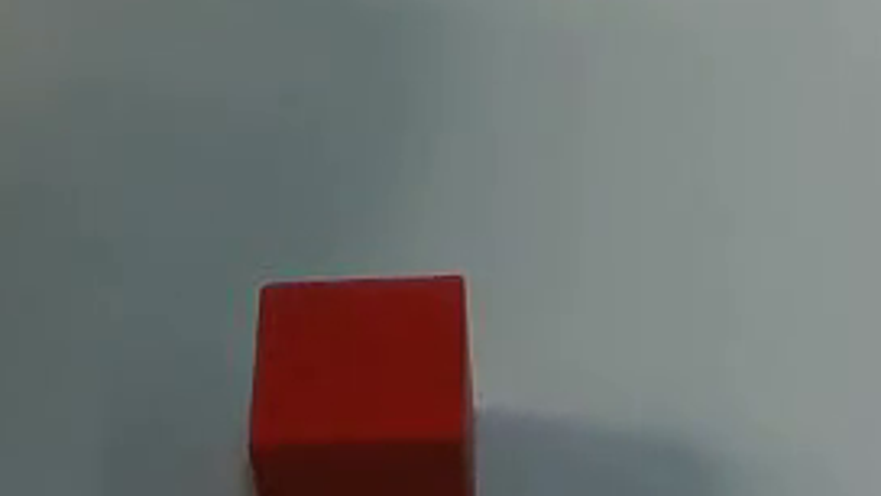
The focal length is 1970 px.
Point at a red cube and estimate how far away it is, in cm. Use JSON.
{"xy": [364, 403], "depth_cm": 44.1}
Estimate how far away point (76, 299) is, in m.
0.546
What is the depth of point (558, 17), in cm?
60.5
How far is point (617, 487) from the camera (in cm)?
48.6
